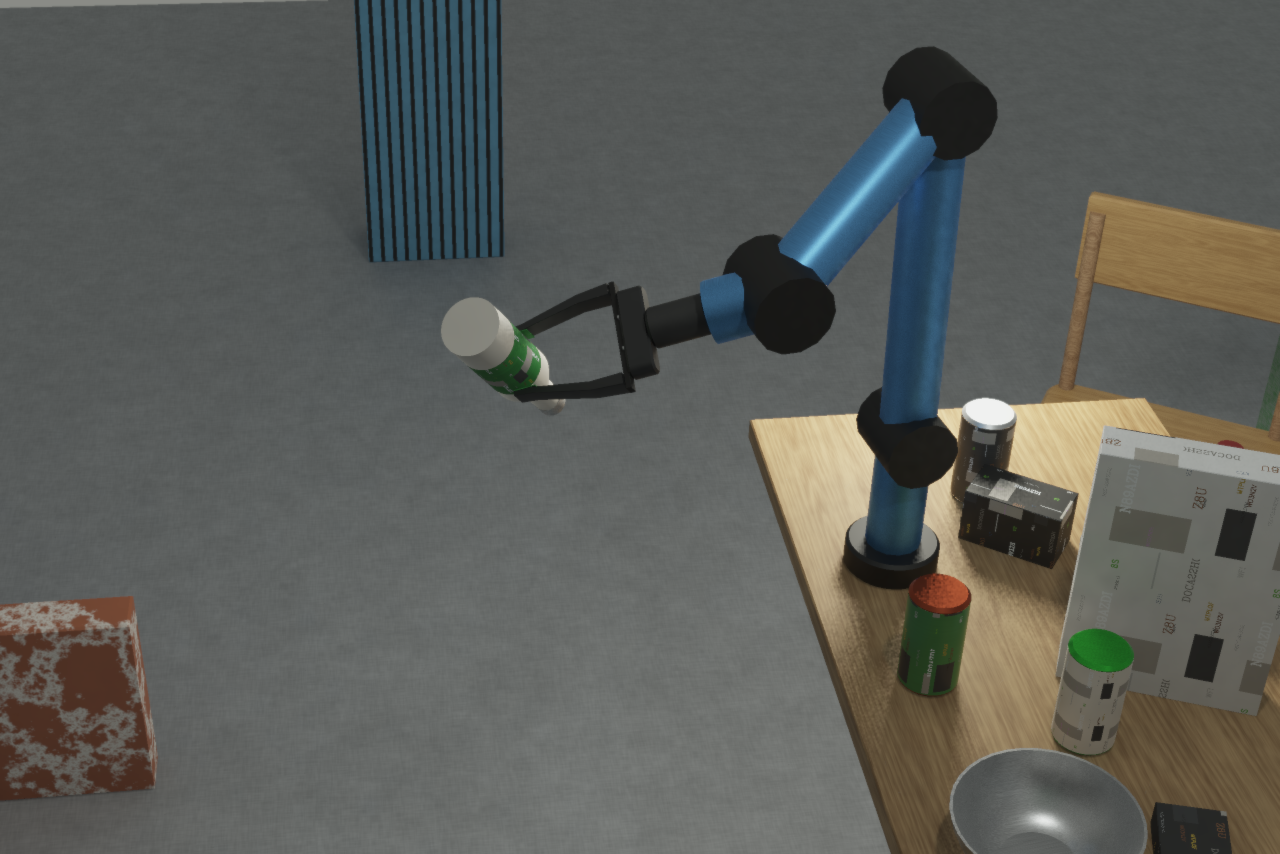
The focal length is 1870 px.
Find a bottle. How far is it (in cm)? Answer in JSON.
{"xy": [496, 350], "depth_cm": 178.5}
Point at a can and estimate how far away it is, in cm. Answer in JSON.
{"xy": [933, 634], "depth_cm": 195.3}
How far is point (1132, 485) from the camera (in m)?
1.883
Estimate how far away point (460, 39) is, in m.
4.421
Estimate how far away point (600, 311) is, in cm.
455.0
